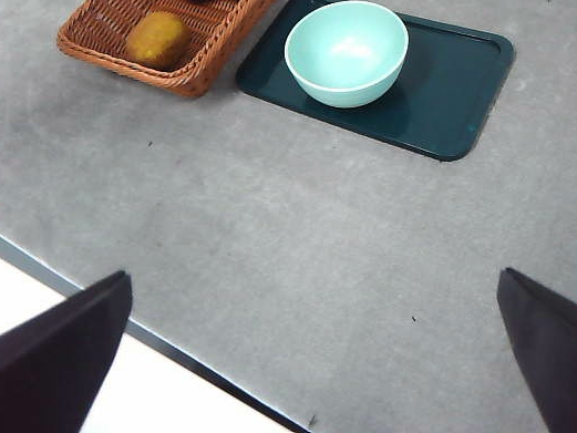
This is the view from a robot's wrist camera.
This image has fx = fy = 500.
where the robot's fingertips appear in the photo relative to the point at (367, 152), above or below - below
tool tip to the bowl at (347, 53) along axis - 435 millimetres
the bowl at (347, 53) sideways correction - right by 35 millimetres
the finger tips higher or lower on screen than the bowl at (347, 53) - lower
